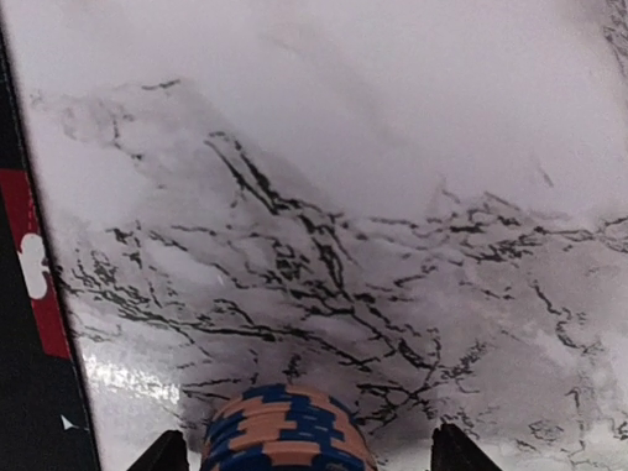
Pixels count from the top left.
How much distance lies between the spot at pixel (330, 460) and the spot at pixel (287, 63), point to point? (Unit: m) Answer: about 0.077 m
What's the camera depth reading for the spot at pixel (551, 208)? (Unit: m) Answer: about 0.089 m
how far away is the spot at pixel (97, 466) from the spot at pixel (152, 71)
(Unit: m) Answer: about 0.103 m
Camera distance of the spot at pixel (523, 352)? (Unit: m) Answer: about 0.096 m
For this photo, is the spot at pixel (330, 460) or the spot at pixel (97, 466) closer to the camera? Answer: the spot at pixel (330, 460)
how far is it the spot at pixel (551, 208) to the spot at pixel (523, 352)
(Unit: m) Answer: about 0.036 m
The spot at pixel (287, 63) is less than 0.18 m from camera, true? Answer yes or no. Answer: yes
